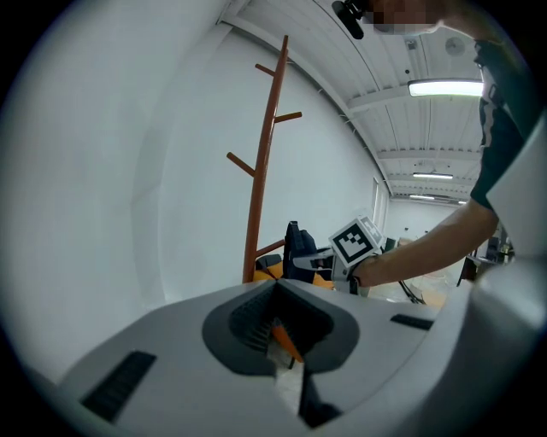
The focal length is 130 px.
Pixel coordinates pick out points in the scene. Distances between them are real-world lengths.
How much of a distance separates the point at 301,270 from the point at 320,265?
0.214 feet

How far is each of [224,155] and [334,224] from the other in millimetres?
1490

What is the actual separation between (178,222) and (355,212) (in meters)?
2.377

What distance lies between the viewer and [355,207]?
78.85 inches

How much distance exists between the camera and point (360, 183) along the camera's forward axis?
2.050 meters

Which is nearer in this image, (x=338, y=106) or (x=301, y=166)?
(x=301, y=166)

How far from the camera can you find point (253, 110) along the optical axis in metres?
0.754

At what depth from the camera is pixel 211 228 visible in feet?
2.378

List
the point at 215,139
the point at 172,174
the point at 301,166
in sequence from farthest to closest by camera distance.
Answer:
the point at 301,166 > the point at 215,139 > the point at 172,174

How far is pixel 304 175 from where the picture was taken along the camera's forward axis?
1.145m

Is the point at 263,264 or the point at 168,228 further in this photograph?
the point at 263,264

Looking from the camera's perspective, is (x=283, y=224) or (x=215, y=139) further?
(x=283, y=224)

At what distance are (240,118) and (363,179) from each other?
8.002ft

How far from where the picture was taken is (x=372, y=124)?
61.49 inches

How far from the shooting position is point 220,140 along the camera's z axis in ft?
2.206

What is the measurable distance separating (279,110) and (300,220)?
987 millimetres

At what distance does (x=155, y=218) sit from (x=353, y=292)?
84.7 centimetres

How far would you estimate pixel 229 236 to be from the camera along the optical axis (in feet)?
2.626

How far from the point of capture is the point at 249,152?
0.801 metres

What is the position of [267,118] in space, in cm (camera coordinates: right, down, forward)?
(-1.8, -27.6, 29.9)

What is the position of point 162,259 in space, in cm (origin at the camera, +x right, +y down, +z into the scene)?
(-62.0, 22.7, 56.5)

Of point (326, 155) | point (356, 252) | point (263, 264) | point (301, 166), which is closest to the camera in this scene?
point (356, 252)

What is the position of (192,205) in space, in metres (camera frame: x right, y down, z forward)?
(-0.455, -0.077, 0.644)
